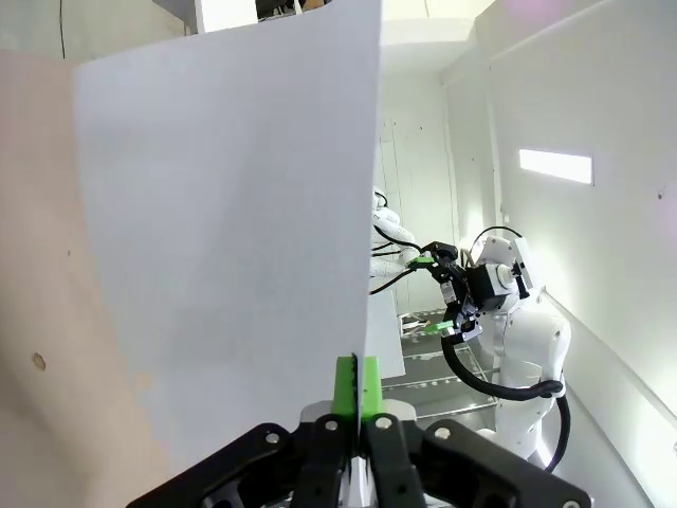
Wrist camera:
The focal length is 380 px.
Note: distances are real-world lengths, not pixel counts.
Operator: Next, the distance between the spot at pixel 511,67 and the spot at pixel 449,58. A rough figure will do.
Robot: 5 feet.
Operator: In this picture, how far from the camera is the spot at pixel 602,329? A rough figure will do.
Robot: 7 feet.
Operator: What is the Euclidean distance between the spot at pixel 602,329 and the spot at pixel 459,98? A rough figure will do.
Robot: 10 feet.
